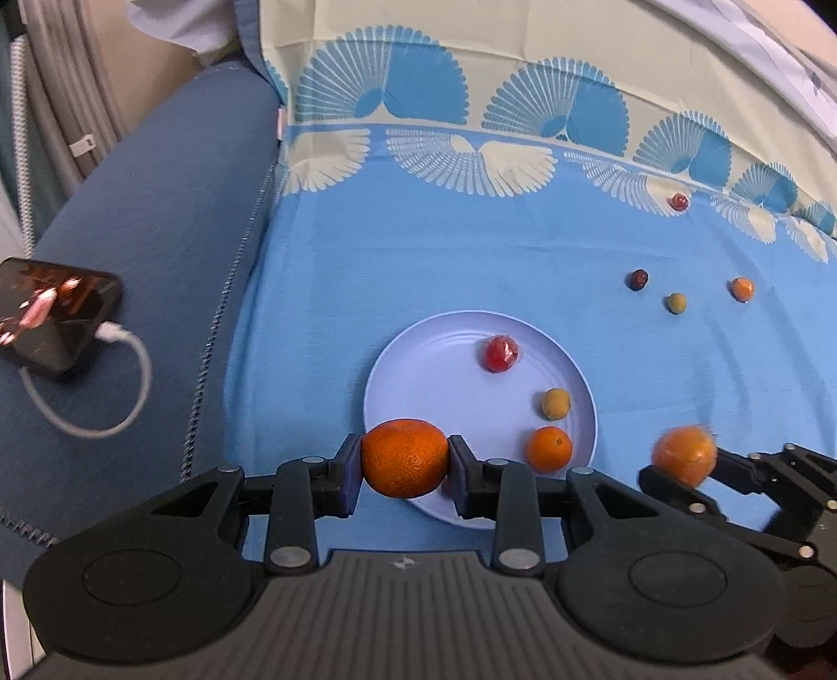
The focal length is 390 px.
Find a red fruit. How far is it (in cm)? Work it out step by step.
Position in the image: (501, 350)
Edges: (501, 335), (501, 371)
Span in the image = 371 - 335 = 36 px
Physical span ~ 3.2 cm
Depth = focal length * physical span / span in the image = 390 * 3.2 / 36 = 34.7 cm
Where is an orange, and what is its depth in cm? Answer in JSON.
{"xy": [402, 454], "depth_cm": 12.7}
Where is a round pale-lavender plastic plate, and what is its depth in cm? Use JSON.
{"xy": [431, 376], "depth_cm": 34.1}
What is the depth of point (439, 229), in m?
0.460
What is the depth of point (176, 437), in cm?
23.7
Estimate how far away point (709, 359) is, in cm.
36.5
